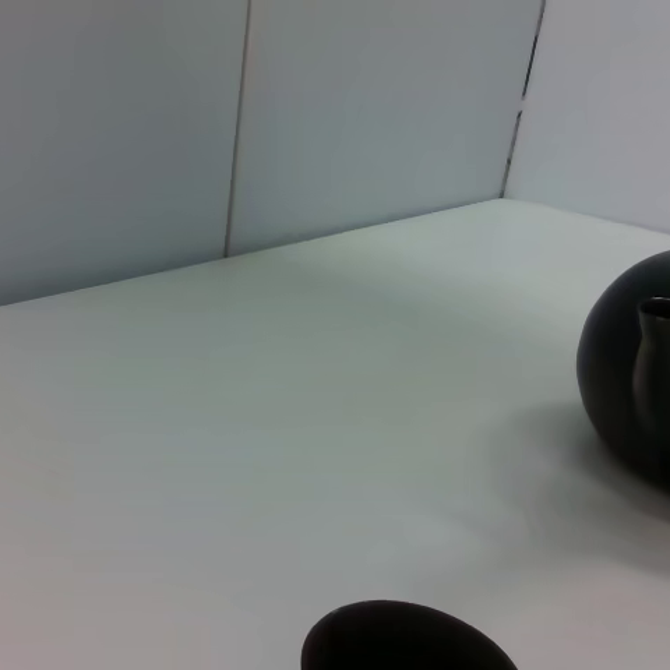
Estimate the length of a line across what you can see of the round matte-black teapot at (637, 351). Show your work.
True size ≈ 8.5 cm
Opposite edges: (637, 264), (637, 472)
Apparent size = 472 − 264 = 208 px
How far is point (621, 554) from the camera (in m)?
0.298
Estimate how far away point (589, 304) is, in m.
0.561
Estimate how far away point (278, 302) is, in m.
0.511
